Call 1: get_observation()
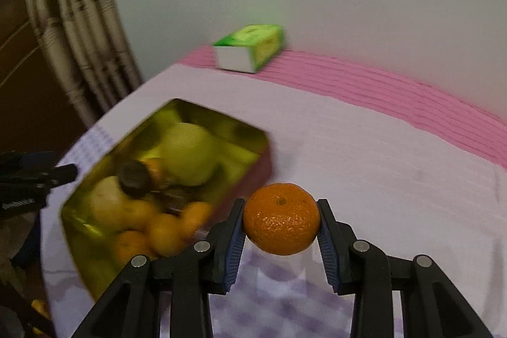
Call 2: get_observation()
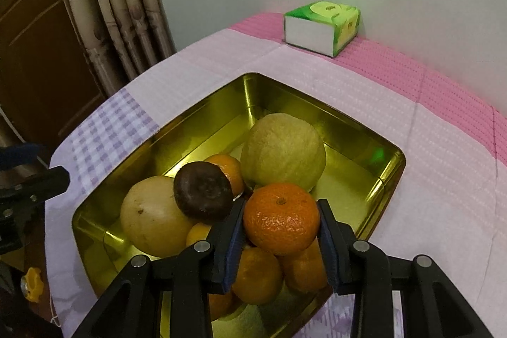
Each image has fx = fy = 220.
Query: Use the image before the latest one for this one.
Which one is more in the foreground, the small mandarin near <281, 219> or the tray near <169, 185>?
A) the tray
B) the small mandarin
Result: B
